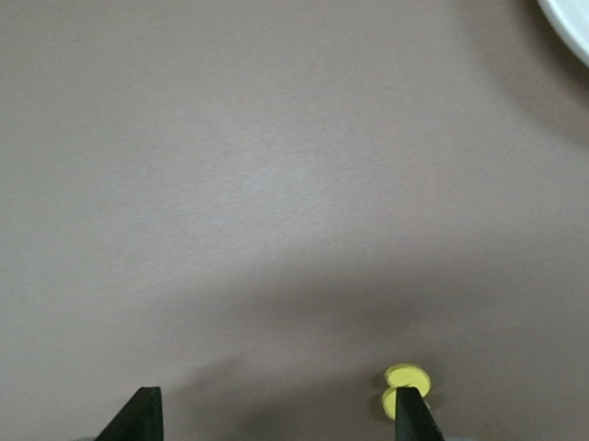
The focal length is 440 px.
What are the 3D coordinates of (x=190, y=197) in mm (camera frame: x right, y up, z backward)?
(-49, 11, -208)

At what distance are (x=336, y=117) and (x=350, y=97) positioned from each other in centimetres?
1.2

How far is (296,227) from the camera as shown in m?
0.207

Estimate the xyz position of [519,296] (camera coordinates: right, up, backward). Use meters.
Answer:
(0.108, -0.036, -0.203)

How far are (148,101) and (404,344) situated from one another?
0.552 feet

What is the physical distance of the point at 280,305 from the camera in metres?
0.205

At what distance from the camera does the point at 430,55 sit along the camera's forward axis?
0.690 ft

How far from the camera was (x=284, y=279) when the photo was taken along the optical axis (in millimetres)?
206

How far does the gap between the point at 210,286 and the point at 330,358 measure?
0.066 metres

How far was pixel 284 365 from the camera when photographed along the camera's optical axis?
203 mm

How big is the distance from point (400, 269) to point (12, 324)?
0.185 m

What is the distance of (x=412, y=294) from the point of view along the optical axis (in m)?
0.204

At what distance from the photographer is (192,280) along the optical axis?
0.206 meters

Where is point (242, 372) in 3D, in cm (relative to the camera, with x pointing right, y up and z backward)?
(-2.4, -7.2, -20.4)

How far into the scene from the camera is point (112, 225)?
0.208 m

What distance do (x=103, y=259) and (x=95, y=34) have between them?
0.355ft

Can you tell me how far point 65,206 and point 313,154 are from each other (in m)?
0.120

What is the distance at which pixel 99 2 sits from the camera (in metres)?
0.214
